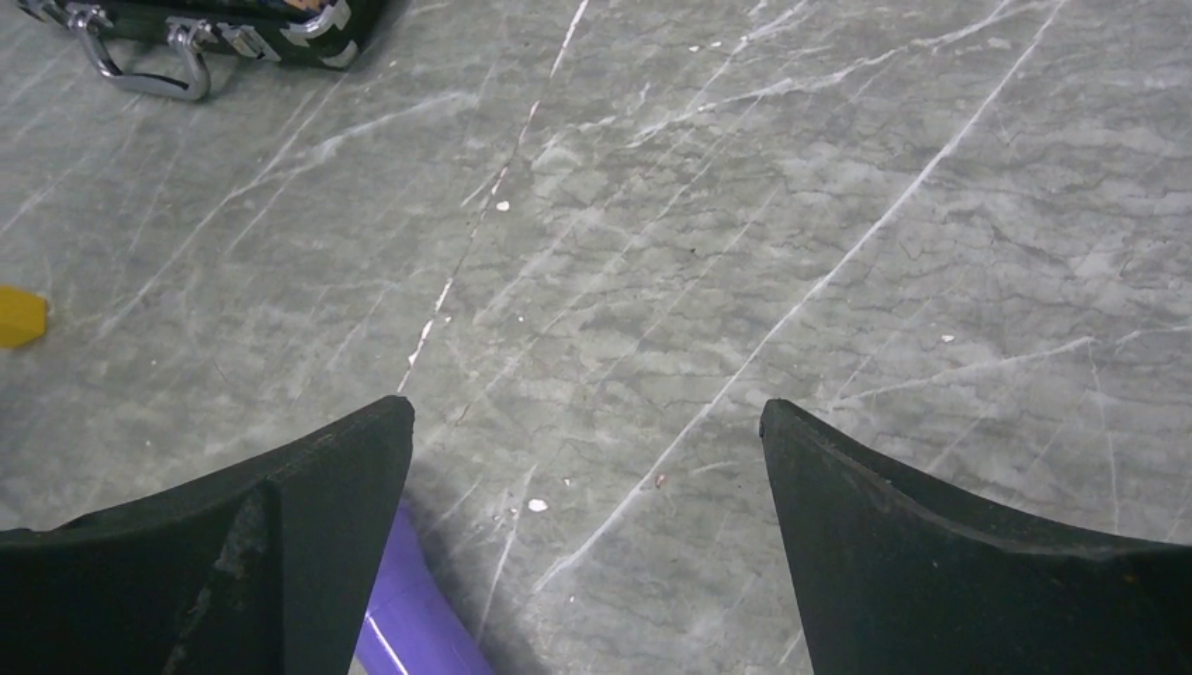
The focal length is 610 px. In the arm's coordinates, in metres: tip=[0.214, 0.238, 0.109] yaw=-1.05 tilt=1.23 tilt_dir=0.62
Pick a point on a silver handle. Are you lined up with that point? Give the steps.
Silver handle: at (142, 83)
Where the gripper would land if it went straight down: (664, 466)
Gap right in the image ≈ -0.327 m
Gap up in the image ≈ 0.248 m
Image right, in the arm's axes = (cos(yaw), sin(yaw)) = (cos(-1.05), sin(-1.05)) = (0.498, -0.867)
Image up, in the arm's axes = (-sin(yaw), cos(yaw)) = (0.867, 0.498)
Move = gap right × image right + gap up × image up = -0.327 × (0.498, -0.867) + 0.248 × (0.867, 0.498) = (0.052, 0.407) m
New position = tip + move = (0.214, 0.238) + (0.052, 0.407) = (0.266, 0.645) m
Length of the move = √(0.052² + 0.407²) = 0.410 m
Lined up (within 0.02 m)? 0.410 ≥ 0.02, so no
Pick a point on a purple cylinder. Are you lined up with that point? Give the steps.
Purple cylinder: at (415, 640)
Where the gripper would land if it went straight down: (664, 466)
Gap right in the image ≈ -0.081 m
Gap up in the image ≈ -0.062 m
Image right, in the arm's axes = (cos(yaw), sin(yaw)) = (cos(-1.05), sin(-1.05)) = (0.498, -0.867)
Image up, in the arm's axes = (-sin(yaw), cos(yaw)) = (0.867, 0.498)
Move = gap right × image right + gap up × image up = -0.081 × (0.498, -0.867) + (-0.062) × (0.867, 0.498) = (-0.094, 0.039) m
New position = tip + move = (0.214, 0.238) + (-0.094, 0.039) = (0.120, 0.277) m
Length of the move = √((-0.094)² + 0.039²) = 0.102 m
Lined up (within 0.02 m)? 0.102 ≥ 0.02, so no
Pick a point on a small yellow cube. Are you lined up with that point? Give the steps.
Small yellow cube: at (23, 308)
Where the gripper would land if it went straight down: (664, 466)
Gap right in the image ≈ -0.364 m
Gap up in the image ≈ 0.097 m
Image right, in the arm's axes = (cos(yaw), sin(yaw)) = (cos(-1.05), sin(-1.05)) = (0.498, -0.867)
Image up, in the arm's axes = (-sin(yaw), cos(yaw)) = (0.867, 0.498)
Move = gap right × image right + gap up × image up = -0.364 × (0.498, -0.867) + 0.097 × (0.867, 0.498) = (-0.097, 0.364) m
New position = tip + move = (0.214, 0.238) + (-0.097, 0.364) = (0.117, 0.602) m
Length of the move = √((-0.097)² + 0.364²) = 0.377 m
Lined up (within 0.02 m)? 0.377 ≥ 0.02, so no
